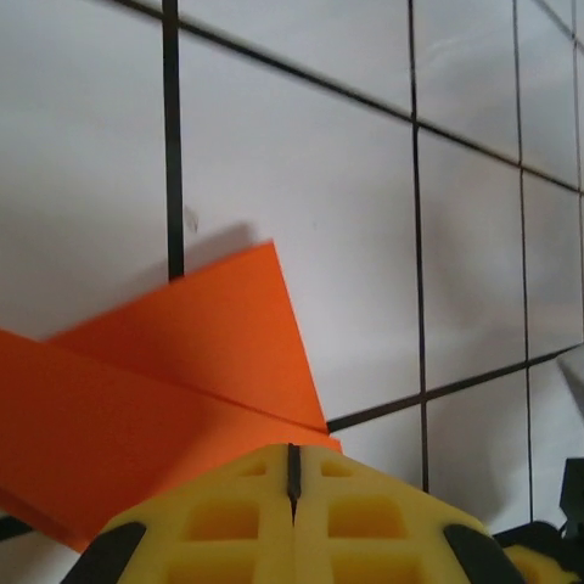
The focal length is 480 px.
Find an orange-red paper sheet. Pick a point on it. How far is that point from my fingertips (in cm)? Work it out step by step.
Where the fingertips would meet: pixel (294, 470), depth ≈ 9.4 cm
Orange-red paper sheet: pixel (61, 437), depth ≈ 8.7 cm
Forward = object depth − fingertip depth = 8.7 − 9.4 = -0.7 cm
Right of the fingertips ≈ -4.2 cm
Down from the fingertips ≈ -0.8 cm
Straight-line distance = √(forward² + right² + down²) = √((-0.7)² + (-4.2)² + (-0.8)²) = 4.3 cm
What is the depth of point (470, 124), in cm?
20.5
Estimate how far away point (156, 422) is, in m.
0.100
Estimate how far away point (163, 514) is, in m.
0.067
